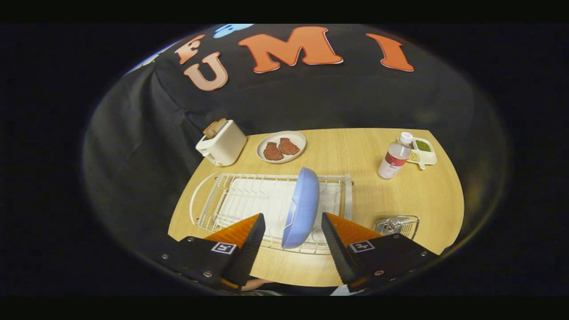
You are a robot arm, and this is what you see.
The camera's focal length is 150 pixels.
Looking at the picture, what's the actual width of the white dish seen at 295,136?
18.8 cm
Depth estimate for the white dish seen at 295,136, please.
55.4 cm
Tell me the distance from the viewpoint to the white toaster.
47.1 cm
